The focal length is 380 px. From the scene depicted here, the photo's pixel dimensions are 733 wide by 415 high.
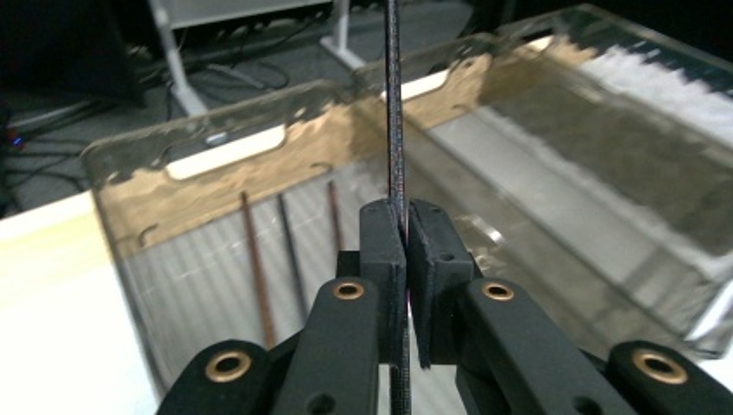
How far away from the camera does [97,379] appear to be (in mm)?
193

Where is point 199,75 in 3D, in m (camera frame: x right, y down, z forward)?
(-0.677, -0.537, 1.515)

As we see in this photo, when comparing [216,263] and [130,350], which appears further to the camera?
[216,263]

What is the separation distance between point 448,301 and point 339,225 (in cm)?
19.7

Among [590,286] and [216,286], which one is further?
[216,286]

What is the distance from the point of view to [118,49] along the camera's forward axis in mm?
1087

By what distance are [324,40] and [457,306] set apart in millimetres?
1894

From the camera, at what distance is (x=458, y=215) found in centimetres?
19.9

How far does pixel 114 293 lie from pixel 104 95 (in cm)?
128.2

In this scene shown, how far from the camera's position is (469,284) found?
7.4 centimetres

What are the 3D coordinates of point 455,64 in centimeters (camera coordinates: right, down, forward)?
(8.3, -13.3, 34.9)

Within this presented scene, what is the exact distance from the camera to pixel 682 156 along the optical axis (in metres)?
0.27

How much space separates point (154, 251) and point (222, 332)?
7.6cm

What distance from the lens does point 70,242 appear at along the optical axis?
0.823 ft

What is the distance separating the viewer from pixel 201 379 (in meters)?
0.05

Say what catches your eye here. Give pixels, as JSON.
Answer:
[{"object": "thin dark chopstick", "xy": [395, 104]}]

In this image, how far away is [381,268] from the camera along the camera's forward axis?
0.08 metres

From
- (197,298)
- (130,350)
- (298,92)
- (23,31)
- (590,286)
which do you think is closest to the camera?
(590,286)
